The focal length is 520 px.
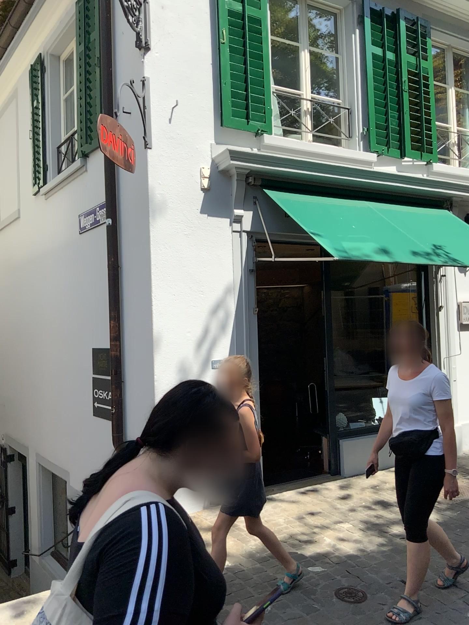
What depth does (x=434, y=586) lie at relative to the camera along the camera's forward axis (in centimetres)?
321

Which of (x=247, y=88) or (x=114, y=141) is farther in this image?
(x=247, y=88)

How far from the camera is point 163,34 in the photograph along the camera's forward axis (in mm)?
4527

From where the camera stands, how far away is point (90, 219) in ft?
16.3

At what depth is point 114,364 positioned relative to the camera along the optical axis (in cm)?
477

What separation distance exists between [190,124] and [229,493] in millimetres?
3146

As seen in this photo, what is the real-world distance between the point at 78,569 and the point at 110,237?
13.2 feet

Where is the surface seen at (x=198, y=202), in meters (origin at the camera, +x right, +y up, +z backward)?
(-0.33, 0.95, -4.59)

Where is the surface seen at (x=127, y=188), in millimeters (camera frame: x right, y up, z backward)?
(-953, 1079, -4578)

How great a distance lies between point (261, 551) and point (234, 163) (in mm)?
3223

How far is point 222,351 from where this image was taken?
4.64 meters

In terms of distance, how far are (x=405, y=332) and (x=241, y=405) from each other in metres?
1.03

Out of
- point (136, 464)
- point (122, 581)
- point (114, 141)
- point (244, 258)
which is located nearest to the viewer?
point (122, 581)

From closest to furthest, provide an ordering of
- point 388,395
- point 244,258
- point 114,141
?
point 388,395
point 114,141
point 244,258

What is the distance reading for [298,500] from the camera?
464 cm

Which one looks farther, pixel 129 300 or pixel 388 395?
pixel 129 300

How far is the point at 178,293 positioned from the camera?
4.47 m

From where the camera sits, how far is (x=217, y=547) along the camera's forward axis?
3.22 m

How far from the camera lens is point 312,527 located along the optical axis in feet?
13.0

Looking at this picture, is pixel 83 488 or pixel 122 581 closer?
pixel 122 581

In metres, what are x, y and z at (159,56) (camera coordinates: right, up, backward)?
(-0.67, 2.21, -4.52)

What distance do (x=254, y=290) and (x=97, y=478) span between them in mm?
3764

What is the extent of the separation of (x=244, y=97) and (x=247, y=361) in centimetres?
289
